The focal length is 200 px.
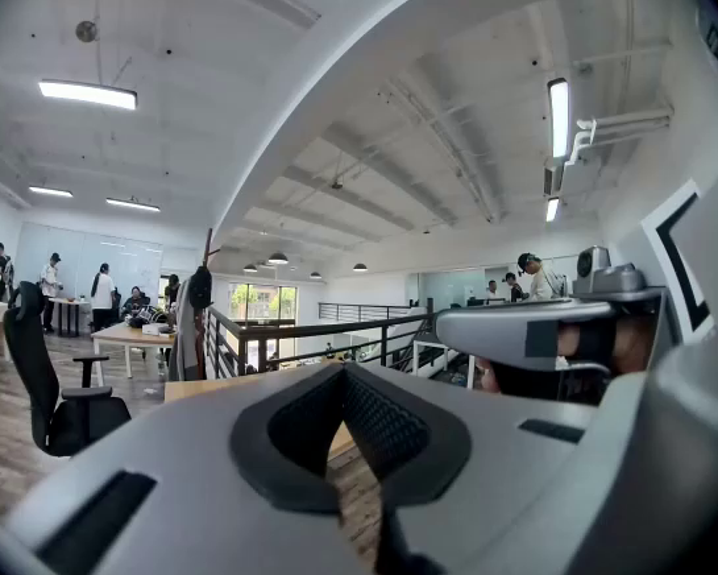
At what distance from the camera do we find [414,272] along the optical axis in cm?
647.4

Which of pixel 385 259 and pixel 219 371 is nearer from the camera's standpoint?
pixel 219 371

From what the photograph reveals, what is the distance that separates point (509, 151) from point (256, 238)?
6.99 m

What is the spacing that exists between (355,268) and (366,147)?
448.0cm

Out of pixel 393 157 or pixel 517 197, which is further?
pixel 517 197

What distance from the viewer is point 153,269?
3220 millimetres

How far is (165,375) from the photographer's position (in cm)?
187.3

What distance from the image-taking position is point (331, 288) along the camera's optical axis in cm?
745.4

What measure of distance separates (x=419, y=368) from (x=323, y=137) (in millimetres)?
3714

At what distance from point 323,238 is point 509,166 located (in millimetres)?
5629

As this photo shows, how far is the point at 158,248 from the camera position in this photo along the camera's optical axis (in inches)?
130.15

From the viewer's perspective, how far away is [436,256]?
6114 millimetres

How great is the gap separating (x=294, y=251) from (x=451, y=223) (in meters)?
5.45

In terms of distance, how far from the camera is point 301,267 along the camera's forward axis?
7346 millimetres

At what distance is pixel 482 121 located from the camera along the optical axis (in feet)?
6.26

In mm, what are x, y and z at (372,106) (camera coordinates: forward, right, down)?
(1921, 222, -2264)

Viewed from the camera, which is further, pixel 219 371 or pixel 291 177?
pixel 291 177

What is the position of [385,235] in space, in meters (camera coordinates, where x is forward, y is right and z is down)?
(7.024, 0.974, -1.878)

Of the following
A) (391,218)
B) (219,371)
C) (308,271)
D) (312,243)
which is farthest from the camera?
(308,271)

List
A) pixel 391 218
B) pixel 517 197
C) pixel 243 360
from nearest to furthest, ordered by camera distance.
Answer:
pixel 243 360
pixel 517 197
pixel 391 218

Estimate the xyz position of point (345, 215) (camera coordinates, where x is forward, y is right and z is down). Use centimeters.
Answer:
(546.7, -36.2, -207.3)

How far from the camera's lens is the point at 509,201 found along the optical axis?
13.093 ft

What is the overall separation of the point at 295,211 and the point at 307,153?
7.061 ft
